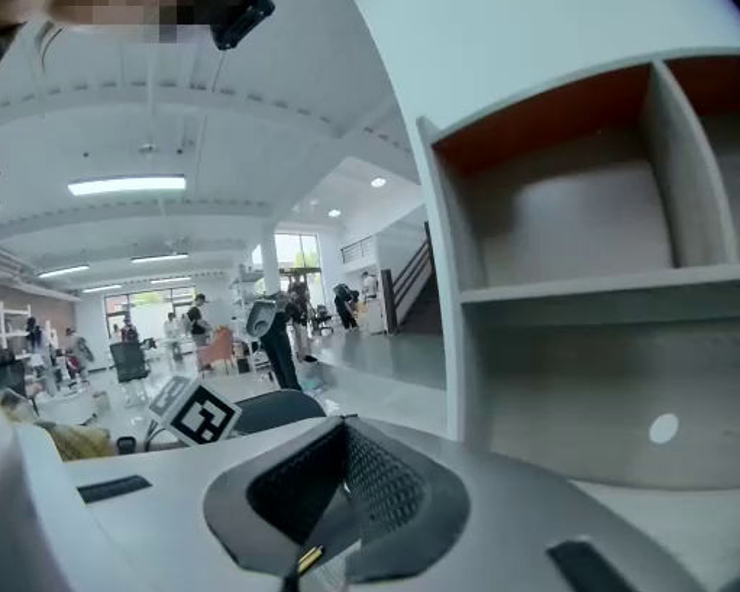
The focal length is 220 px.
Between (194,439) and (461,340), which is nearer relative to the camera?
(194,439)

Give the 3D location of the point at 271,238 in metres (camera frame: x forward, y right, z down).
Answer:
(3.507, -1.693, -1.027)

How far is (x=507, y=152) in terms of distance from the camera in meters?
0.284

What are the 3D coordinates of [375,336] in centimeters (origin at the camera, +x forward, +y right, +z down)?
(393.6, 11.1, 73.9)

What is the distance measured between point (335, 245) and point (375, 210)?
3.801 ft

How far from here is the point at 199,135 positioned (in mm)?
1446

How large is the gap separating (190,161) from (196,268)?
2.696 meters

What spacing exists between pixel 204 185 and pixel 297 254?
2021 millimetres

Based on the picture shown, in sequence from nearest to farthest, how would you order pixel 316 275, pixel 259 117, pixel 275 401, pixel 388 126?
pixel 275 401 → pixel 259 117 → pixel 388 126 → pixel 316 275

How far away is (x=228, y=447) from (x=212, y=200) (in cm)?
372.1

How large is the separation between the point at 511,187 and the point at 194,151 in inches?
108.85

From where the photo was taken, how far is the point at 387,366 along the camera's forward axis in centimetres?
240.1

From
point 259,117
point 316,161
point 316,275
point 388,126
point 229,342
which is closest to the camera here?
point 259,117

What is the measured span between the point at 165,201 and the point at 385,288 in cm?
389.5

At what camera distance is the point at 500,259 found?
1.121 ft

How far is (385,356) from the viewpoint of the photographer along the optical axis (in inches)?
109.39

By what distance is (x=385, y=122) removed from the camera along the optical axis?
1.990 metres

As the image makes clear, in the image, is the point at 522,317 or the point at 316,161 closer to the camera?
the point at 522,317

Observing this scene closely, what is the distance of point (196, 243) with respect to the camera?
10.993 feet

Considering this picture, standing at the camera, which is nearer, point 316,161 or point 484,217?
point 484,217

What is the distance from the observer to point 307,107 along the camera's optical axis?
1660 millimetres

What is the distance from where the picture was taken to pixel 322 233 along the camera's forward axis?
169.28 inches

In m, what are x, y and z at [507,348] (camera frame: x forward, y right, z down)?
(0.342, 0.237, 0.086)
